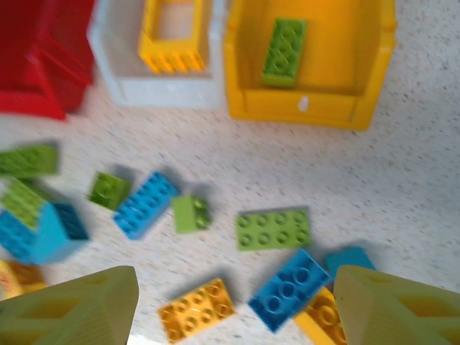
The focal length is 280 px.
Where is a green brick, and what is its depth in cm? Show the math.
Pixel: (284, 49)
Endpoints: (268, 49), (300, 55)
Size in pixels = √((300 − 268)² + (55 − 49)²) = 33 px
Physical size ≈ 3.2 cm
Depth = focal length × physical size ÷ size in pixels = 280 × 3.2 ÷ 33 = 27.2 cm
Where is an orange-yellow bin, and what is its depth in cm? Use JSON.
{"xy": [259, 108], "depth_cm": 24.5}
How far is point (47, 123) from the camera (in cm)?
33.2
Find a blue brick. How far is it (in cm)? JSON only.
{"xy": [287, 287], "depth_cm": 22.4}
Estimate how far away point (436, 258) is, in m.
0.226
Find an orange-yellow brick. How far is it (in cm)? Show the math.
Pixel: (196, 309)
Endpoints: (163, 327), (228, 294)
Size in pixels = √((228 − 163)² + (327 − 294)²) = 73 px
Physical size ≈ 6.4 cm
Depth = focal length × physical size ÷ size in pixels = 280 × 6.4 ÷ 73 = 24.5 cm
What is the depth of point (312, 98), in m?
0.229
